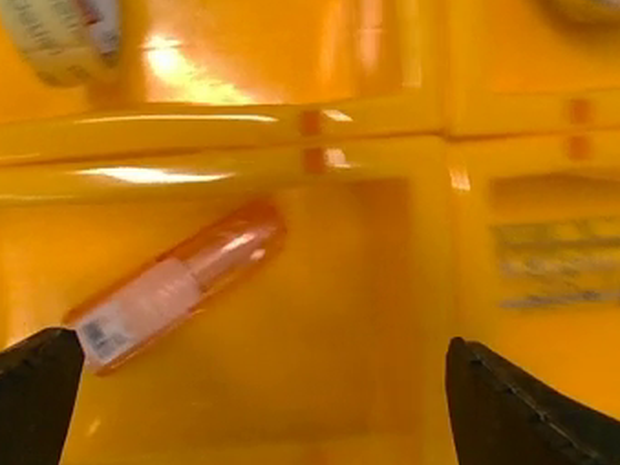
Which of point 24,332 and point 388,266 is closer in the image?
point 388,266

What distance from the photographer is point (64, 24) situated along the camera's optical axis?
0.576 ft

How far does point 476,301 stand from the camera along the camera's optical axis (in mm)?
191

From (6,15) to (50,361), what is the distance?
0.088m

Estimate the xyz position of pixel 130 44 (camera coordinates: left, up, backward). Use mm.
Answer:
(62, 65, -250)

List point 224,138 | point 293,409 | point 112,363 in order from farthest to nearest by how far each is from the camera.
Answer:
point 293,409 > point 112,363 > point 224,138

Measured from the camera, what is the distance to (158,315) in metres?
0.244

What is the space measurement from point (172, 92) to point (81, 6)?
3.06 inches

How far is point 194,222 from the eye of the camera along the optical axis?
0.256m

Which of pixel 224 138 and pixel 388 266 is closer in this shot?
pixel 224 138

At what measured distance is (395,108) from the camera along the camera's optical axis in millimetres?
184

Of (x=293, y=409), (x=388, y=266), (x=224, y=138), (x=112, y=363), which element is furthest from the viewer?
(x=293, y=409)

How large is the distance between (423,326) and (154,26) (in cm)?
14.1

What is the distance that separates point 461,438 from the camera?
0.138m

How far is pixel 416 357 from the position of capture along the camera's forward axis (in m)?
0.193

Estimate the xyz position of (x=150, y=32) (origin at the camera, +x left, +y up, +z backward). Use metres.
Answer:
(0.055, 0.069, -0.251)

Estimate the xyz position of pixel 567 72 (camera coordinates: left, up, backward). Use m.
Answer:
(-0.093, 0.058, -0.265)

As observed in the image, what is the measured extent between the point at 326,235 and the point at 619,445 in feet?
0.584

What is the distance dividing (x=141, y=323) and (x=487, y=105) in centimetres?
13.3

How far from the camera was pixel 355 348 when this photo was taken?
0.870ft

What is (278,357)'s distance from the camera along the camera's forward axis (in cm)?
26.3

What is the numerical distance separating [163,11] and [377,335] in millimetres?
136

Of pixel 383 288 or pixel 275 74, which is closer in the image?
pixel 383 288
